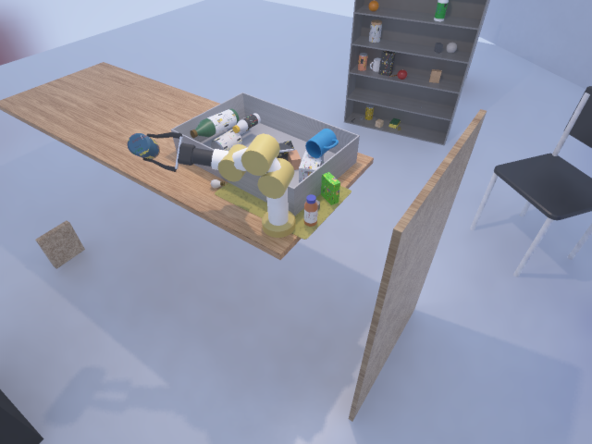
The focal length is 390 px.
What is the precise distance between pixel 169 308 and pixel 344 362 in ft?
3.009

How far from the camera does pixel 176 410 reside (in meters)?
1.613

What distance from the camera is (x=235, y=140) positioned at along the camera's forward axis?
1538 mm

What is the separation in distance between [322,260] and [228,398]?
88.9 cm

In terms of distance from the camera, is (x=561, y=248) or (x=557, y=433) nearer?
(x=557, y=433)

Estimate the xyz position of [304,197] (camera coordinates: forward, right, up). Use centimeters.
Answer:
(129.7, 3.0, 8.2)

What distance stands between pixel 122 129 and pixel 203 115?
1.376 feet

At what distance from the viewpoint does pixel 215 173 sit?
1.453m

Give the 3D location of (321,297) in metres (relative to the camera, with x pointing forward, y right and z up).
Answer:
(2.021, 0.133, -0.395)

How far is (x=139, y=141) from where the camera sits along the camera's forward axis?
45.48 inches

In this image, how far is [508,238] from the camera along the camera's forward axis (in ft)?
7.627

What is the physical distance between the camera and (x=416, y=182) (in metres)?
2.722

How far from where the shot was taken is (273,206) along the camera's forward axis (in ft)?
3.814

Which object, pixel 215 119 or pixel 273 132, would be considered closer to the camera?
pixel 215 119

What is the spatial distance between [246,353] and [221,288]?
0.413 m

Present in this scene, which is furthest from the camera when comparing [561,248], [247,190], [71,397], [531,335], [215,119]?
[561,248]

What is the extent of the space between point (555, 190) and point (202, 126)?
173.0 centimetres

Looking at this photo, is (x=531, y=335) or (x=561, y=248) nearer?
(x=531, y=335)

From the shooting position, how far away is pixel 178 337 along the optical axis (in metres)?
1.858

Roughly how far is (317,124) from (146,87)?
3.461 feet

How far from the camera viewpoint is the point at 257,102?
1677 mm

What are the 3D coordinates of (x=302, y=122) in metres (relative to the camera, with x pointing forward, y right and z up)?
(1.577, 0.028, 0.407)

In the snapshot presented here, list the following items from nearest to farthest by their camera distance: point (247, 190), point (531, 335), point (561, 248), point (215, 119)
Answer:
point (247, 190), point (215, 119), point (531, 335), point (561, 248)
